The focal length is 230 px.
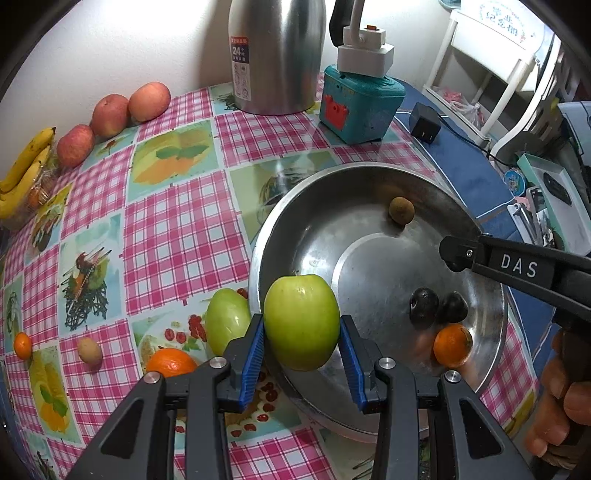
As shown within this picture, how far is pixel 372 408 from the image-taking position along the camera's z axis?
61mm

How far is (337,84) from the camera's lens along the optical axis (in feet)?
0.615

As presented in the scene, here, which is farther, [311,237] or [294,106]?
[294,106]

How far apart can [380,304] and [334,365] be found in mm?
62

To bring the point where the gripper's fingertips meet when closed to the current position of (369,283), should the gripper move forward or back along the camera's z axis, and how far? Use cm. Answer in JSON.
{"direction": "forward", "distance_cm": 5.2}

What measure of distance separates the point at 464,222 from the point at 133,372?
339mm

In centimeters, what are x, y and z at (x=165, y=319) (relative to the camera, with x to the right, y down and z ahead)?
(-10.8, 4.8, 15.6)

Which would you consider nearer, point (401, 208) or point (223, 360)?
point (223, 360)

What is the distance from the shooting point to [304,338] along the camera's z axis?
9.6 cm

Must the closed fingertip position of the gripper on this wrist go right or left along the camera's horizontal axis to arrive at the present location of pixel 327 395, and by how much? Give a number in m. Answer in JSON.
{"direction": "right", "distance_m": 0.019}

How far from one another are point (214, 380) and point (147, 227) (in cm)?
18.4

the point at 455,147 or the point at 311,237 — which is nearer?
the point at 311,237

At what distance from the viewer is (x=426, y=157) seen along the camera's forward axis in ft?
0.848

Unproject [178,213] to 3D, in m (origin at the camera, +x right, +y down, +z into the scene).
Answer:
(-0.116, -0.045, 0.193)

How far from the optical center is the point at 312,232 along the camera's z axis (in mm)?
189

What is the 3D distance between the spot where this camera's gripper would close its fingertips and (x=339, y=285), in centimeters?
6.0

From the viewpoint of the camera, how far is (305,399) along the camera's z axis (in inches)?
4.57

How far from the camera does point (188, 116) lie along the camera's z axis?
25.8 cm

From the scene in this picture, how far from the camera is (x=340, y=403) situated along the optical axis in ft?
0.430

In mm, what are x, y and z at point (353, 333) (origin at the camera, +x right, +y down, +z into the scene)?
(24, 33, 96)

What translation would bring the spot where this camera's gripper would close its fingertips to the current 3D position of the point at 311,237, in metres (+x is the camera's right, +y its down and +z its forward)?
(0.011, -0.054, 0.059)

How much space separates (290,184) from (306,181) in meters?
0.043

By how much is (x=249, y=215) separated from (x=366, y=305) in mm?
127

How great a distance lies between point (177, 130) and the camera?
0.795ft

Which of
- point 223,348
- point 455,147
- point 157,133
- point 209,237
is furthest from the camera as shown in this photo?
point 455,147

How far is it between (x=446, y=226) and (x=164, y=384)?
257mm

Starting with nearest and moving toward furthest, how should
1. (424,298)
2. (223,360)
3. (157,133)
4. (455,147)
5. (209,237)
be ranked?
(223,360) < (424,298) < (209,237) < (157,133) < (455,147)
